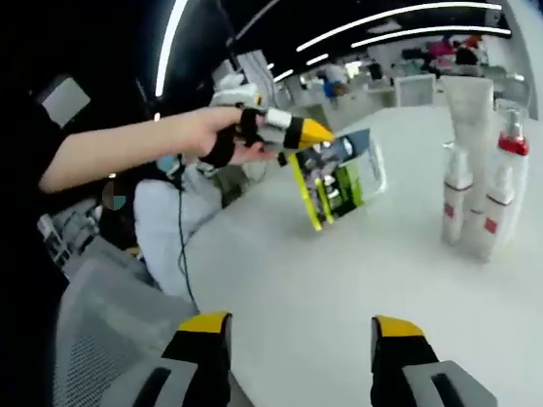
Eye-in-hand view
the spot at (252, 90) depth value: 0.276 m
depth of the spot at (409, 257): 0.194 m
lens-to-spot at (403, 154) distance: 0.408 m
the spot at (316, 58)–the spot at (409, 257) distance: 4.810 m
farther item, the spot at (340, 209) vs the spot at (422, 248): The spot at (340, 209)
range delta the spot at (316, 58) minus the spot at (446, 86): 3.518 m
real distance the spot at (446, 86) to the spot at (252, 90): 0.255 m
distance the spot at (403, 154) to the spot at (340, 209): 0.274 m
